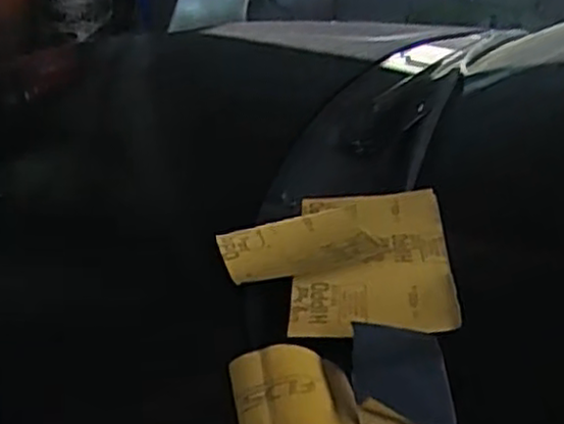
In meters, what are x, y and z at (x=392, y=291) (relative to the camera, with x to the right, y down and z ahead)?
(0.098, 0.071, 0.674)

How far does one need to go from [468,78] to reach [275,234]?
0.689 meters

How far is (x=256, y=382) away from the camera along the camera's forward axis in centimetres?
58.1

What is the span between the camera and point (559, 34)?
1.438 m

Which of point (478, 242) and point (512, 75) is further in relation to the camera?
point (512, 75)

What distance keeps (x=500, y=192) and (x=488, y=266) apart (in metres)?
0.112

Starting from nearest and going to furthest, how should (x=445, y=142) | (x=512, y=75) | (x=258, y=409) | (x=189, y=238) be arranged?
(x=258, y=409)
(x=189, y=238)
(x=445, y=142)
(x=512, y=75)

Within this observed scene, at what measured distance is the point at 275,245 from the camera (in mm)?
778

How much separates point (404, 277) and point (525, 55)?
0.867m

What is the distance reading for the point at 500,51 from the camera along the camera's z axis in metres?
1.410

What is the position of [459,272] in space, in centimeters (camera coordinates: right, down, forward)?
(26.8, 9.1, 114.6)

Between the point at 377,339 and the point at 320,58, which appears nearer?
the point at 377,339

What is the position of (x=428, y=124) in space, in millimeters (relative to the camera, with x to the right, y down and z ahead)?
(205, -123, 1059)

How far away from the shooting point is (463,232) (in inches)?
43.17

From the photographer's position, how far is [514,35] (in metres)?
1.516

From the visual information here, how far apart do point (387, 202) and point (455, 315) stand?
0.197 meters

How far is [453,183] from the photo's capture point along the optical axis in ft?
3.486

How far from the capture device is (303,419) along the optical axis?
546 millimetres

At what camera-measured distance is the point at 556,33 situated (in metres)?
1.439

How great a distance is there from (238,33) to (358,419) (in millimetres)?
1252

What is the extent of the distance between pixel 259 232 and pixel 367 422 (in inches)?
10.63

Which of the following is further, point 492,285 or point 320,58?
point 320,58

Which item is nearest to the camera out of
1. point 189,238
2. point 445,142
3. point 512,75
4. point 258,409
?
point 258,409
